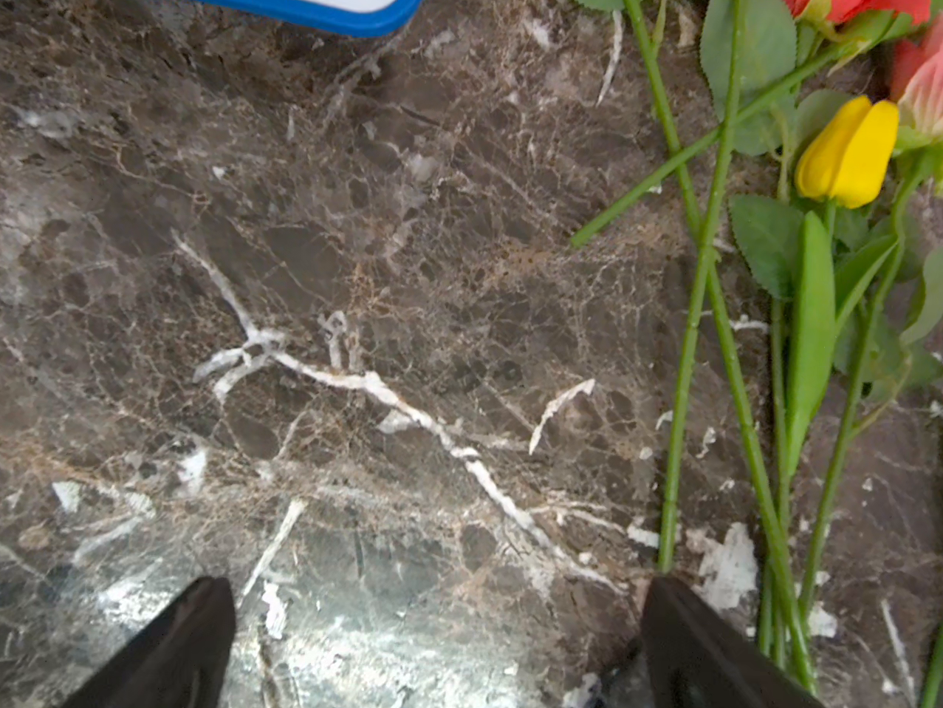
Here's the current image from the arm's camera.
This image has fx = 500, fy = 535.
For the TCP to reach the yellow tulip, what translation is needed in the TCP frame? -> right: 18.5 cm, up: 5.2 cm, forward: 16.7 cm
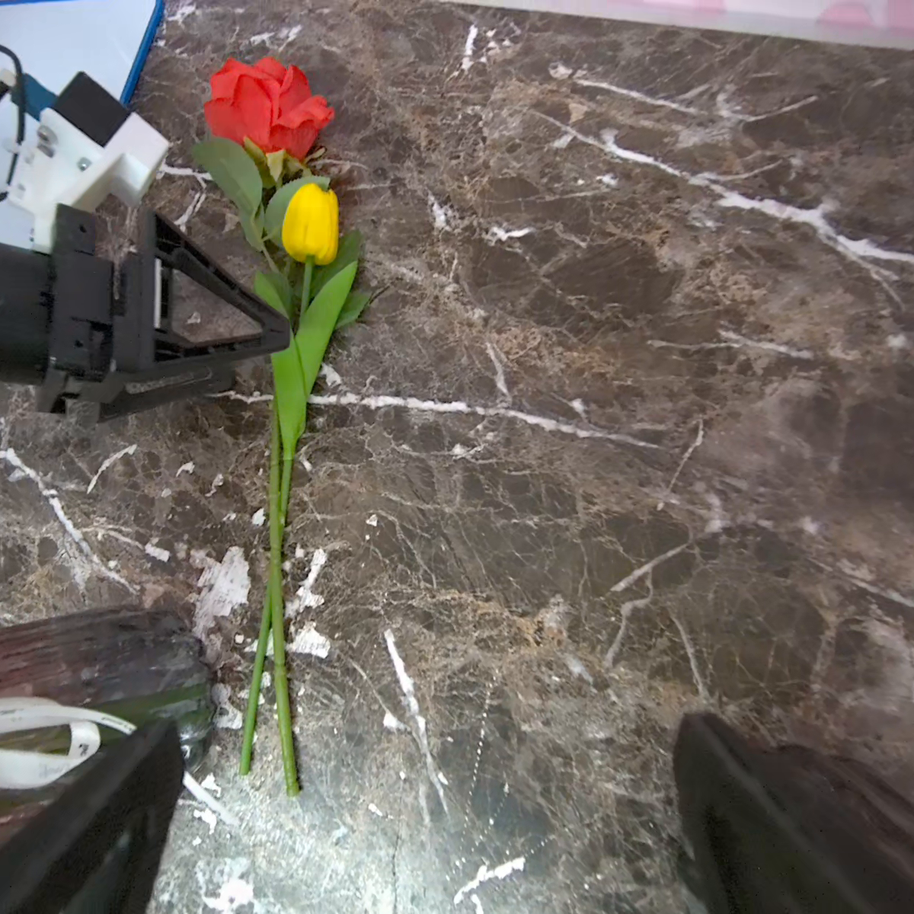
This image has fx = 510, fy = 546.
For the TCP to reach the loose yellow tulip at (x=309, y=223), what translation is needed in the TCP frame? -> left: 7.1 cm, up: 6.8 cm, forward: 28.4 cm
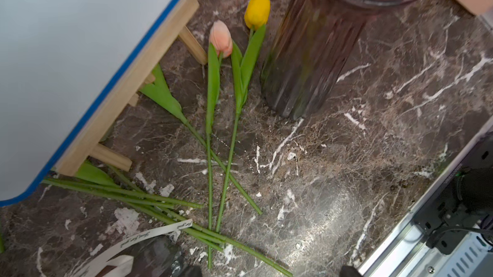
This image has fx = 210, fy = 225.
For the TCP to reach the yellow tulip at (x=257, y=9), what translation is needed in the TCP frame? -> left: 1.7 cm, up: 13.2 cm, forward: 30.0 cm
